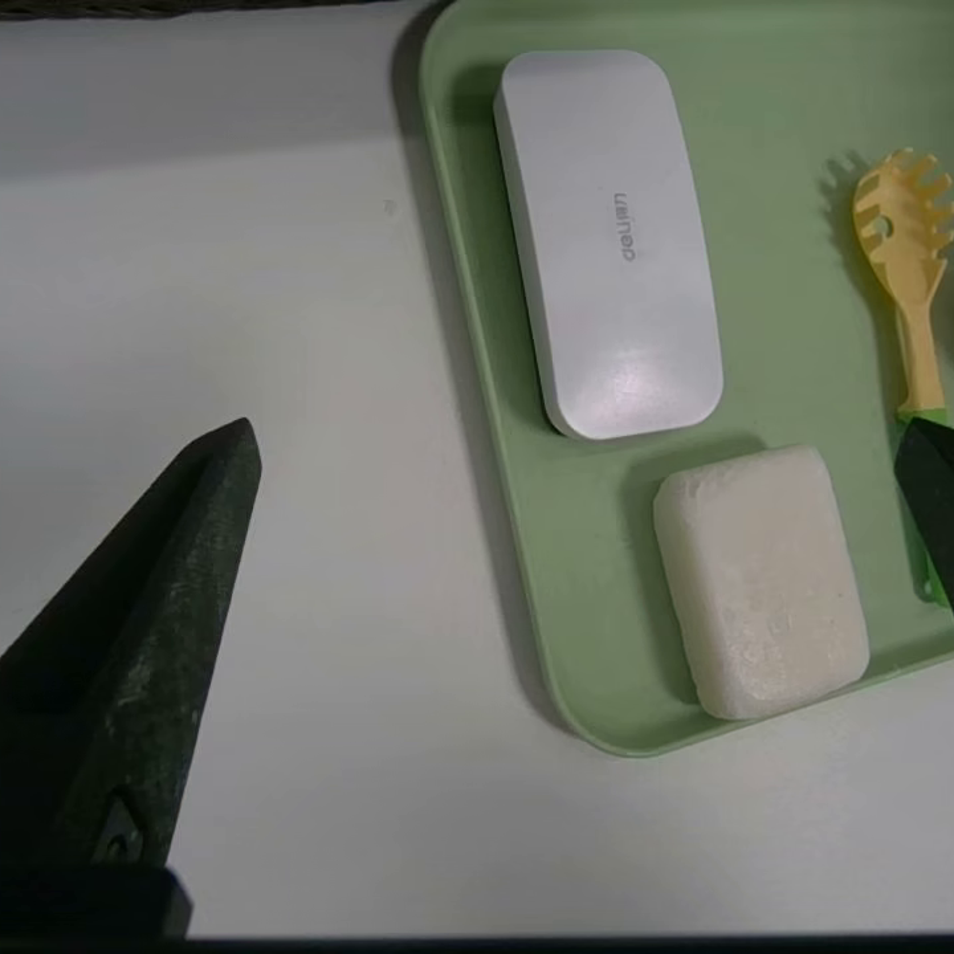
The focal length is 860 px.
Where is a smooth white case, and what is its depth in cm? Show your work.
Position in the image: (590, 123)
Opposite edges: (577, 51), (643, 432)
Size in pixels = √((643 − 577)² + (432 − 51)²) = 387 px
Actual size ≈ 13.0 cm
Depth = focal length × actual size ÷ size in pixels = 860 × 13.0 ÷ 387 = 28.9 cm
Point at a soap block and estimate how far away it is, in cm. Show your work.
Position in the image: (759, 574)
Opposite edges: (732, 460), (794, 708)
Size in pixels = √((794 − 732)² + (708 − 460)²) = 256 px
Actual size ≈ 8.6 cm
Depth = focal length × actual size ÷ size in pixels = 860 × 8.6 ÷ 256 = 28.9 cm
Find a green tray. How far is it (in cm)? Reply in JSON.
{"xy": [819, 81], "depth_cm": 34.4}
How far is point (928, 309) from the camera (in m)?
0.346
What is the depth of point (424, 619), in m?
0.285
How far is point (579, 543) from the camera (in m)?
0.299
